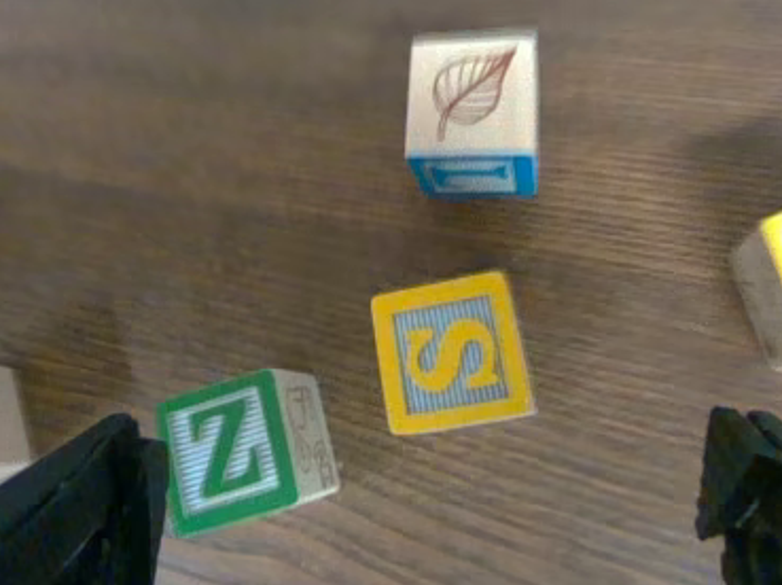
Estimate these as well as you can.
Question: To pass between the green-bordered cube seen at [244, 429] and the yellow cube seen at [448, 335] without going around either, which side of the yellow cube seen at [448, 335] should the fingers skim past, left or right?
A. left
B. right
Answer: A.

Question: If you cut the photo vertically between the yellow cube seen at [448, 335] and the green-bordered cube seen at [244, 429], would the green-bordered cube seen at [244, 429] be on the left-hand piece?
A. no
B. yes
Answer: B.

